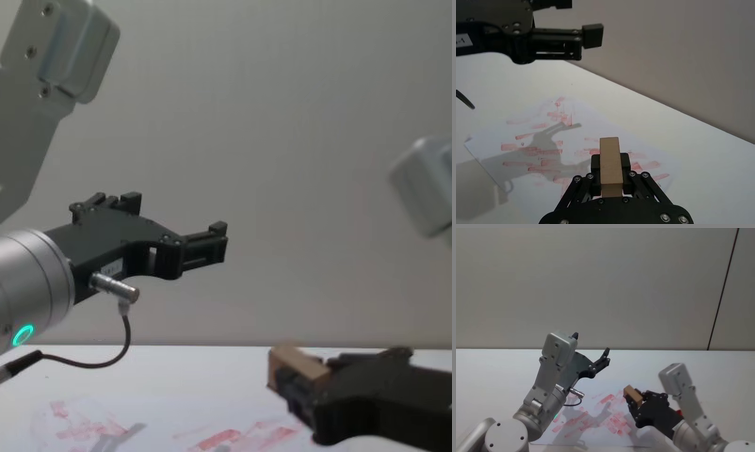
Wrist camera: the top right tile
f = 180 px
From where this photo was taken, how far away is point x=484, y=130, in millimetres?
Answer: 322 millimetres.
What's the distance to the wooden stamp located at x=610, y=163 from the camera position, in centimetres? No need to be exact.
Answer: 15 centimetres.
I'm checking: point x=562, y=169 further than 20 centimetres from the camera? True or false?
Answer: True.
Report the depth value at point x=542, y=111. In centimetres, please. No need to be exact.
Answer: 36 centimetres.
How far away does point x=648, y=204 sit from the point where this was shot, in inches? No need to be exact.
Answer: 4 inches.
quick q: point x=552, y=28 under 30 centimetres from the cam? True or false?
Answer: False.
